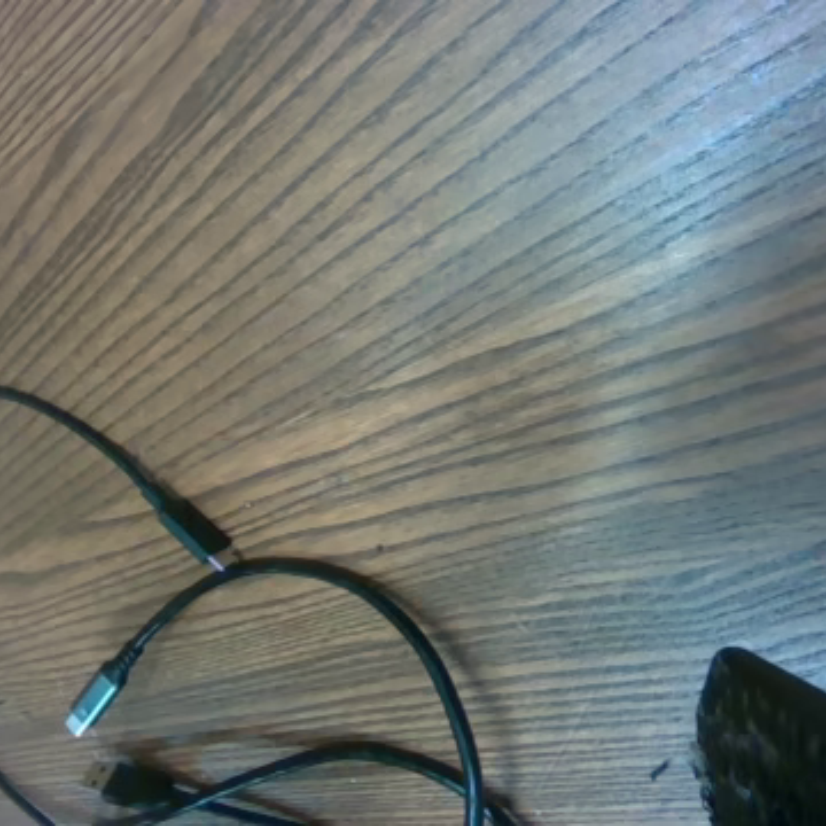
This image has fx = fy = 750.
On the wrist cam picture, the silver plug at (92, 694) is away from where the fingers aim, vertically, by 5.9 inches down.
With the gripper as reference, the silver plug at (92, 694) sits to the left.
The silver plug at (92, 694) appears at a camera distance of 11.3 inches.
